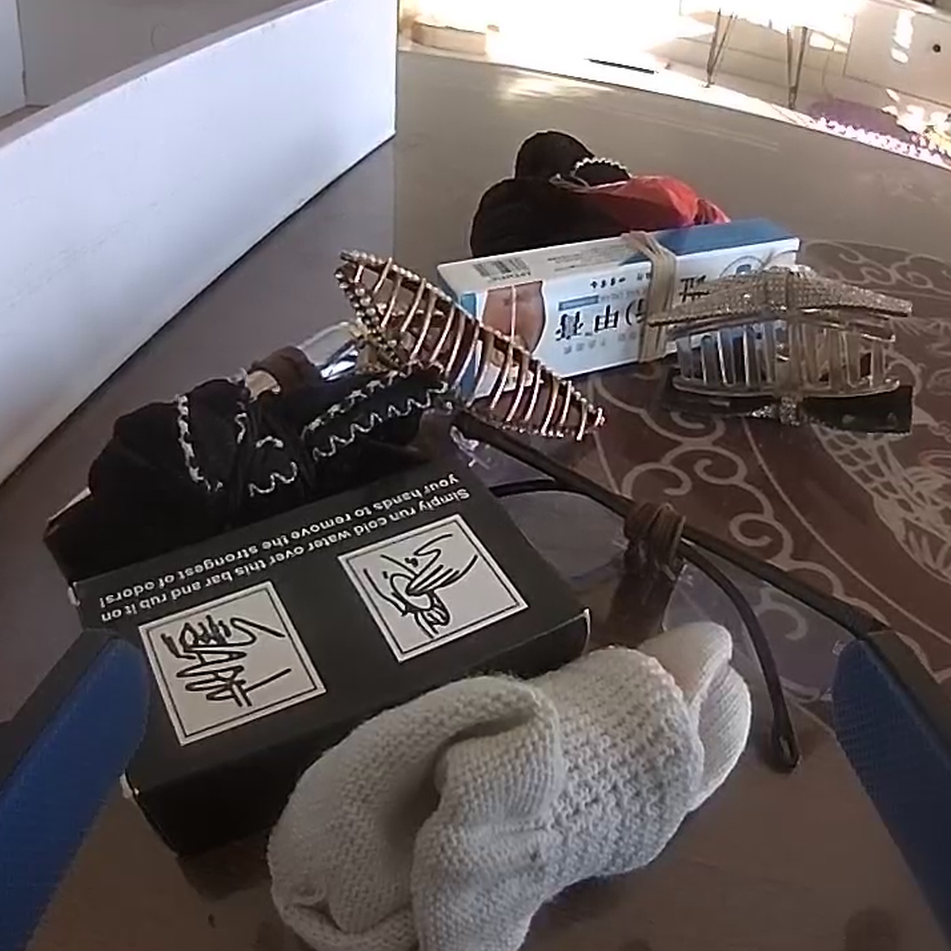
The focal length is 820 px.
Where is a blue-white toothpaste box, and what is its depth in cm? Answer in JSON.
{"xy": [613, 293], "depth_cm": 27.3}
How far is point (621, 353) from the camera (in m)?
0.29
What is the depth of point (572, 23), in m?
2.70
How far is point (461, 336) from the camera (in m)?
0.22
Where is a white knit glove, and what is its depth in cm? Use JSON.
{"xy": [506, 806], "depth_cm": 11.4}
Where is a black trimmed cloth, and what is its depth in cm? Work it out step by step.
Location: (251, 433)
Edges: (86, 499), (440, 377)
Size in pixels = √((440 - 86)² + (499 - 377)²) = 374 px
Physical size ≈ 9.3 cm
Distance from the camera = focal length · physical size / size in pixels = 820 · 9.3 / 374 = 20.4 cm
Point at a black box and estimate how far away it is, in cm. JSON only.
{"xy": [317, 613], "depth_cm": 16.2}
